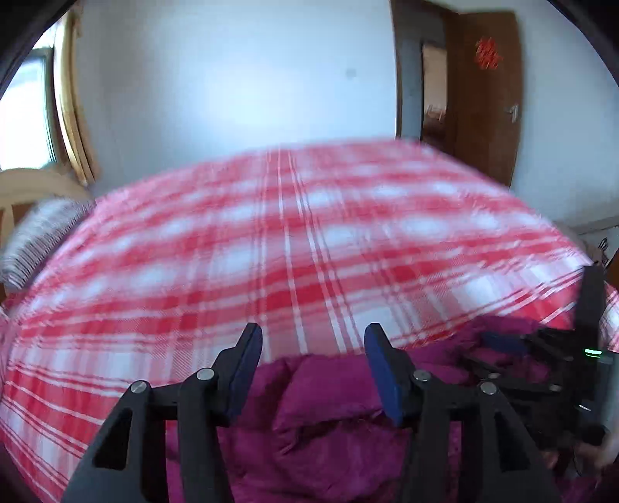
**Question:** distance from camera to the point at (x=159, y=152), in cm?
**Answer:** About 146.8 centimetres.

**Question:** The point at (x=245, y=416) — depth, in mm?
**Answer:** About 161 millimetres.

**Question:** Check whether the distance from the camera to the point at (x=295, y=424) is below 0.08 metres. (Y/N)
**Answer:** N.

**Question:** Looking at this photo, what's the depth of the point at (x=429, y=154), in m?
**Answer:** Somewhere near 0.714 metres.

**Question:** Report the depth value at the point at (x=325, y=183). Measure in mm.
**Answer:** Around 538 millimetres.

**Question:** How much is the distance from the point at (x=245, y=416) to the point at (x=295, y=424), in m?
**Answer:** Best guess: 0.044 metres.

